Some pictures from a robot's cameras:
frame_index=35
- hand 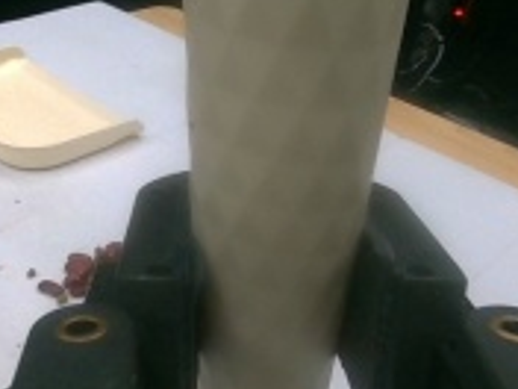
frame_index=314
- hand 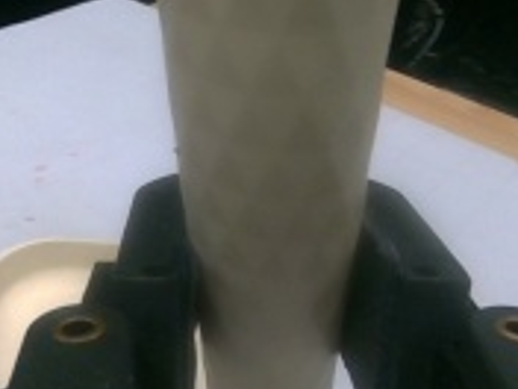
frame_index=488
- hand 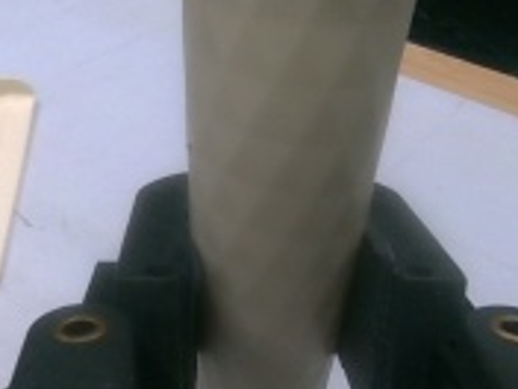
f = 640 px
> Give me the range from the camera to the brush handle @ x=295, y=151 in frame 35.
Approximately 7 cm.
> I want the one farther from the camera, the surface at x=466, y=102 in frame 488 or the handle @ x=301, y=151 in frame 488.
I think the surface at x=466, y=102 in frame 488.
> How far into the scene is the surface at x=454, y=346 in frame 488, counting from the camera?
Roughly 8 cm.
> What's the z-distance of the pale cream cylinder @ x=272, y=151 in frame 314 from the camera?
7 cm, roughly.
